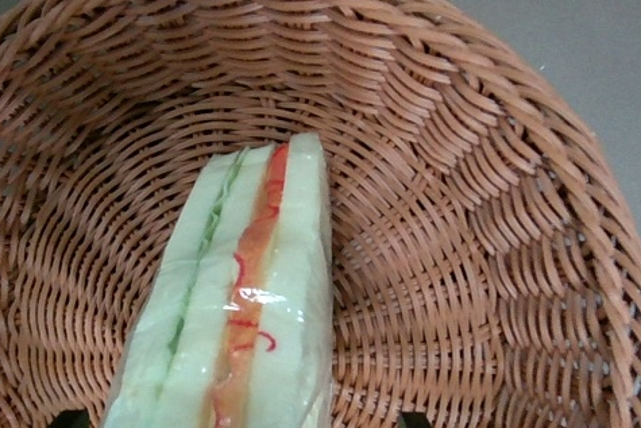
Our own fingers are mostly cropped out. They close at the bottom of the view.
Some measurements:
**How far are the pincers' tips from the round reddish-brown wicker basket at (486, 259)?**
0.111 m

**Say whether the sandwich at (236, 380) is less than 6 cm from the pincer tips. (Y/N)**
Y

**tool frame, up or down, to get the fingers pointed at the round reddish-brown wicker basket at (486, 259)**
up

